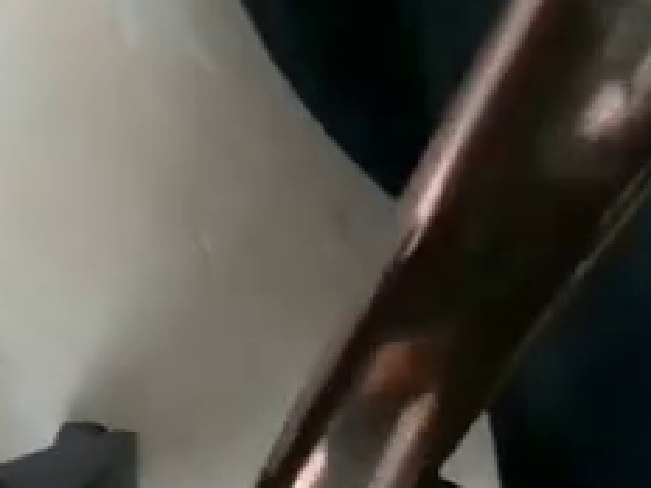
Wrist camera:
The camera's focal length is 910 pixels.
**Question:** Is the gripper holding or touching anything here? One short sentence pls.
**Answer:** I can't tell, since the view is too close and blurry to show any clear contact with the gripper.

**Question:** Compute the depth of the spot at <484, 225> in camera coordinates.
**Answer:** In camera coordinates, the spot at <484, 225> has a depth of 6.9 cm.

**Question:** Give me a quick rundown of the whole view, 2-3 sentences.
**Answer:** It's a blurry close-up with a shiny, coppery brown bar-like object crossing diagonally on the right. Behind it is a pale greyish surface with a curved edge against a very dark blue-black area. A dark grey angular piece pokes in at the bottom left corner.

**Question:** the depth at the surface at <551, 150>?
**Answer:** The camera is separated from the surface at <551, 150> by 6.6 cm.

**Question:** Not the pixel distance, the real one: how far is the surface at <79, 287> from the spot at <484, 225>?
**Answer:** The vector from the surface at <79, 287> to the spot at <484, 225> has a length of 4.5 cm.

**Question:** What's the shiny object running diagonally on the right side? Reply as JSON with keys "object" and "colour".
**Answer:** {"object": "long, glossy bar or handle, exact item unclear", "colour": "dark coppery brown"}

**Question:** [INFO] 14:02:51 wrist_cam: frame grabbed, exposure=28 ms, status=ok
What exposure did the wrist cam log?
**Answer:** 28 ms

